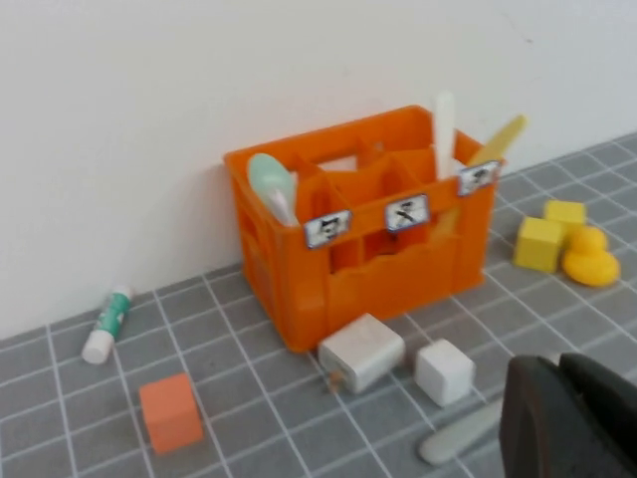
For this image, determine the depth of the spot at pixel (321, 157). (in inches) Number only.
22.5
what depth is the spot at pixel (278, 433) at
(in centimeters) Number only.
44.1
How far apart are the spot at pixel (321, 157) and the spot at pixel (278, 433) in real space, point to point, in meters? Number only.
0.259
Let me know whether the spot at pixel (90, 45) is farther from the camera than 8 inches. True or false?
True
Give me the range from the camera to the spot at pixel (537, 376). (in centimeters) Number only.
9.9
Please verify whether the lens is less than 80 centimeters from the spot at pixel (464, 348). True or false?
True
